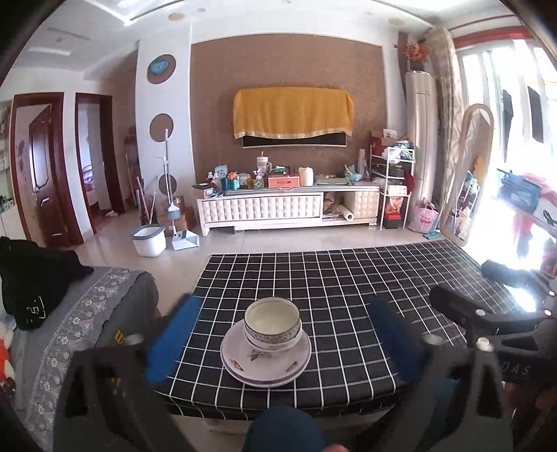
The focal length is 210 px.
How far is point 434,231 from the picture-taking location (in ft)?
5.592

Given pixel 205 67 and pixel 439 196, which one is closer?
pixel 205 67

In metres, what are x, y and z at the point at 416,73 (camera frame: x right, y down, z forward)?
(1.278, -1.502, 1.274)

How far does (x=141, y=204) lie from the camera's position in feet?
5.926

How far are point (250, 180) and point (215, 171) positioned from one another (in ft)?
1.378

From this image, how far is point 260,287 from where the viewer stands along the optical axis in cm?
58.3

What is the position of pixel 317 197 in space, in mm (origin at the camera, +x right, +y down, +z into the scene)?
(302, -296, 1774)

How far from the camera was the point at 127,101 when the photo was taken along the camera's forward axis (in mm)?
2056

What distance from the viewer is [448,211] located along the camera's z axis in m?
1.645

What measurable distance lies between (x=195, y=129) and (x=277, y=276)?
179.8 cm

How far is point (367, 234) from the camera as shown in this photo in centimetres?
178.2

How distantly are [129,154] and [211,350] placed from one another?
3302 mm

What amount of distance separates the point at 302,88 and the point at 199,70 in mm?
1020

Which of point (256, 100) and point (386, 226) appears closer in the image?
point (256, 100)

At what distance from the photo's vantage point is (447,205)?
1647 mm

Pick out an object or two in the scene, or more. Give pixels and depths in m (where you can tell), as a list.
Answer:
- black garment [31, 278]
- white bucket [148, 240]: 1.424 m
- black checked table [366, 278]: 0.595 m
- long cabinet [285, 209]: 1.798 m

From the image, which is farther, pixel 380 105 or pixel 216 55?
pixel 380 105

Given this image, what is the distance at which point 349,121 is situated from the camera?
5.654ft
